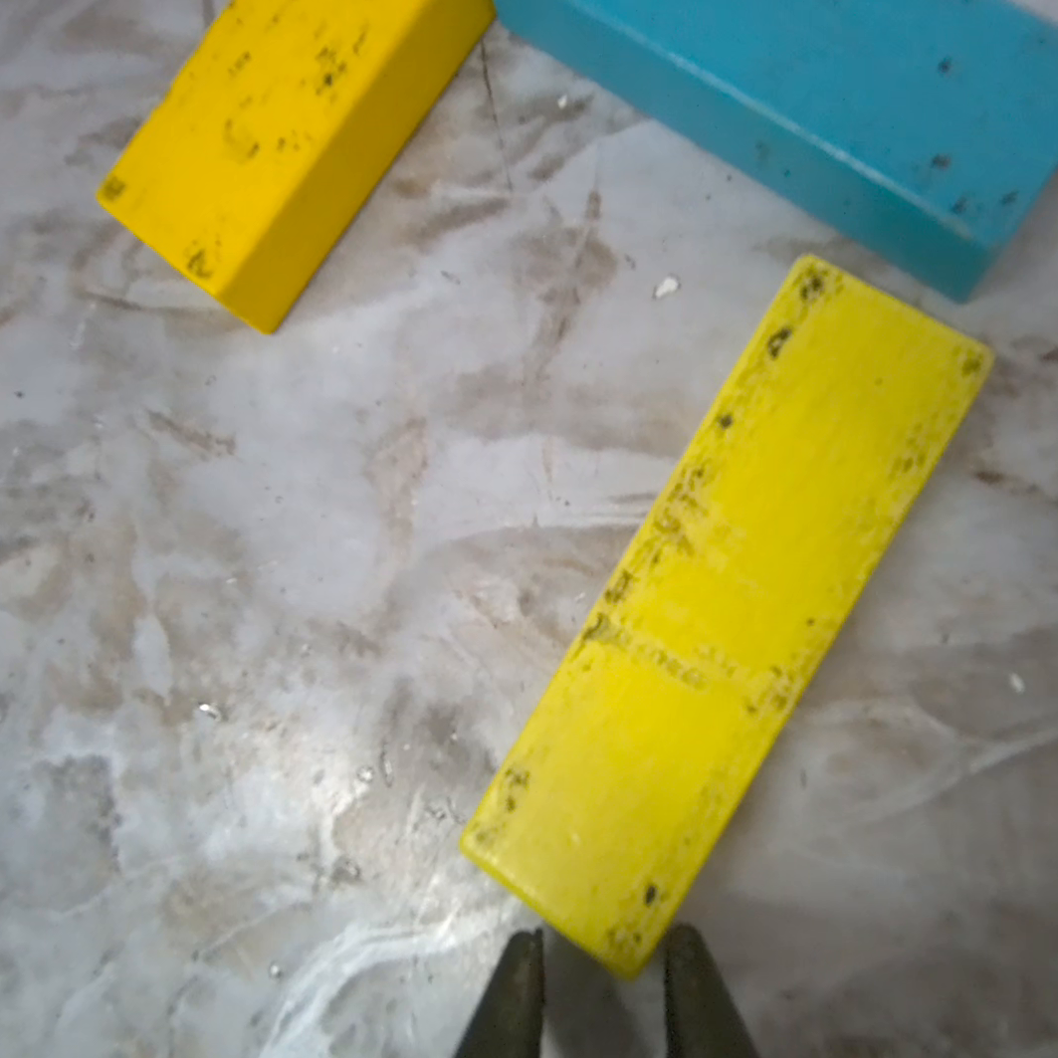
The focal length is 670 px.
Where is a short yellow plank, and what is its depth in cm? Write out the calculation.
Position in the image: (754, 551)
Opposite edges: (543, 917), (899, 302)
Apparent size = √((899 − 543)² + (917 − 302)²) = 711 px
Real size ≈ 8.9 cm
Distance from the camera = focal length × real size ÷ apparent size = 670 × 8.9 ÷ 711 = 8.4 cm
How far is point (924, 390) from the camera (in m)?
0.087
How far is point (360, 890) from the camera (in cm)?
10.5
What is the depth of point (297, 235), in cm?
10.9
